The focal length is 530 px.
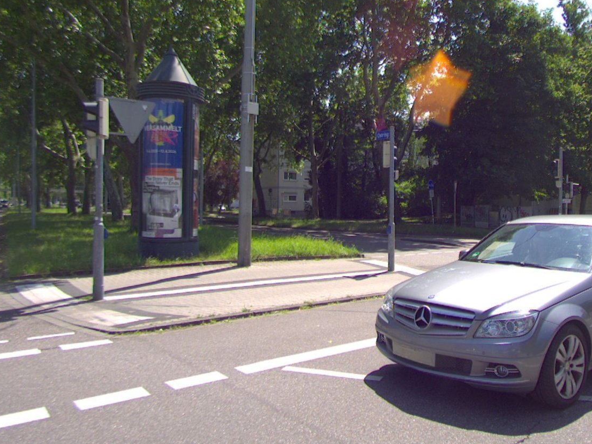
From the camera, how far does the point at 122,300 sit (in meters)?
9.11

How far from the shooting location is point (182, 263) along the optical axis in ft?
43.6

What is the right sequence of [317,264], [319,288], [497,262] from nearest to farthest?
[497,262]
[319,288]
[317,264]

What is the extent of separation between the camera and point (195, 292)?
978 centimetres

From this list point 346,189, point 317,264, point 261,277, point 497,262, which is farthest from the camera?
point 346,189

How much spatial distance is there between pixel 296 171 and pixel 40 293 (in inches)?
2080

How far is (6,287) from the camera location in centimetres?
1058

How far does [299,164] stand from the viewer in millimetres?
61361

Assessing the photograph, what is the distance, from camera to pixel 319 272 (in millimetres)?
12221

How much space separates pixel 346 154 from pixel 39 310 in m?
44.0

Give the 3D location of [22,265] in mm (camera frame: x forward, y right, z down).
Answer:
(11823, -5631, 868)

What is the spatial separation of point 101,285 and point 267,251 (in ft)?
19.9

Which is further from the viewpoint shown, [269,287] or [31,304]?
[269,287]

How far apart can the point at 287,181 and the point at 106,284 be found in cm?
6146

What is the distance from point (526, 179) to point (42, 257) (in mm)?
25926

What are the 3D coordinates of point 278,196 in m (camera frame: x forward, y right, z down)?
(71.26, -2.18, -3.32)

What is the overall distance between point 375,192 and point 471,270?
4804cm

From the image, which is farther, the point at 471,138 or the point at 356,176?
the point at 356,176

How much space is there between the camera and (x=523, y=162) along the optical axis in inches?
1198

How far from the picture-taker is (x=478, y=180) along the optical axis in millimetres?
29877

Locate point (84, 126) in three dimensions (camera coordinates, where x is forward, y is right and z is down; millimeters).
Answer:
(8956, -3367, -1490)

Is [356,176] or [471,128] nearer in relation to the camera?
[471,128]

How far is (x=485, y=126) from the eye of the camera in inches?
1232
